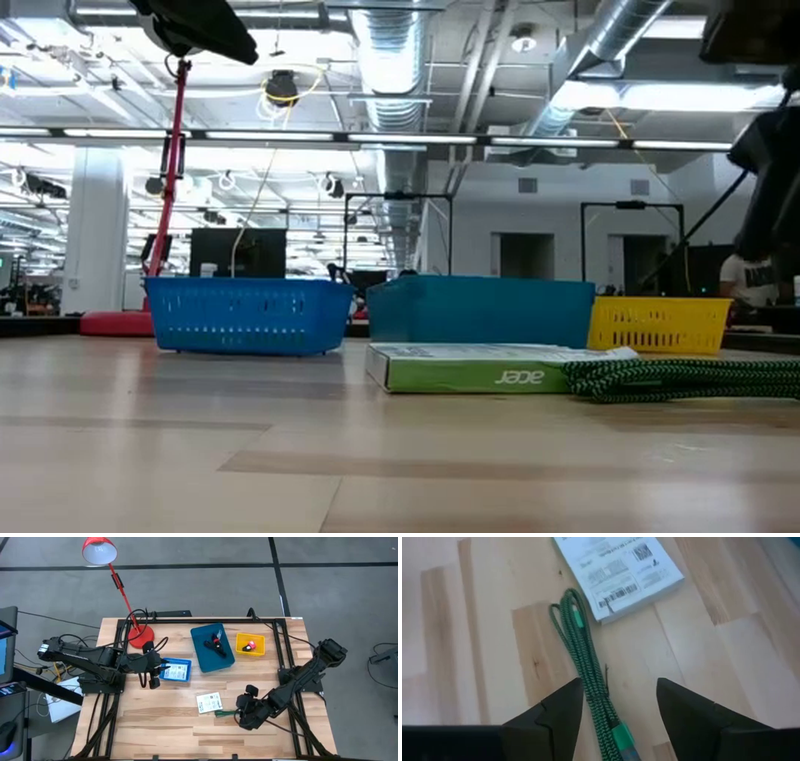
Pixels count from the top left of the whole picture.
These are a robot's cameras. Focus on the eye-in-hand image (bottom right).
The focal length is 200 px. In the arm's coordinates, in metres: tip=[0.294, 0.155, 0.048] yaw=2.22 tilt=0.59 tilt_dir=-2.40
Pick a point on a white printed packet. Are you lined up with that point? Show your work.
White printed packet: pixel (616, 568)
Where the gripper would land: (619, 689)
Error right in the picture ~ 0.000 m
Error up in the picture ~ 0.106 m
Picture right, in the arm's axes = (cos(yaw), sin(yaw)) = (cos(2.22), sin(2.22)) = (-0.605, 0.797)
Picture up, in the arm's axes = (-sin(yaw), cos(yaw)) = (-0.797, -0.605)
Move = error right * picture right + error up * picture up = 0.000 * (-0.605, 0.797) + 0.106 * (-0.797, -0.605) = (-0.084, -0.064) m
Target = tip + move = (0.294, 0.155) + (-0.084, -0.064) = (0.210, 0.091) m
Distance to move = sqrt((-0.084)**2 + (-0.064)**2) = 0.106 m
Lined up (within 0.02 m)? 0.106 >= 0.02, so no
